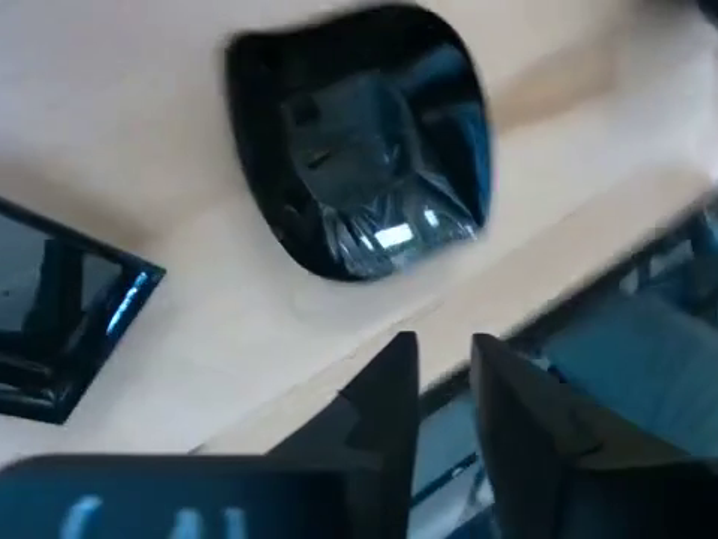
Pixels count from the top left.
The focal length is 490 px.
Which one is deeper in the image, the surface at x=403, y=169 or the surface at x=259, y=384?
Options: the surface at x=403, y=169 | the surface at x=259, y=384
the surface at x=259, y=384
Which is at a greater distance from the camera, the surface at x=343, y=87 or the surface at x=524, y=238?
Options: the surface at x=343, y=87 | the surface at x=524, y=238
the surface at x=524, y=238
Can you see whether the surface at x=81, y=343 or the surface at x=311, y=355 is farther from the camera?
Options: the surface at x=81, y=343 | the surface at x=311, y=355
the surface at x=311, y=355
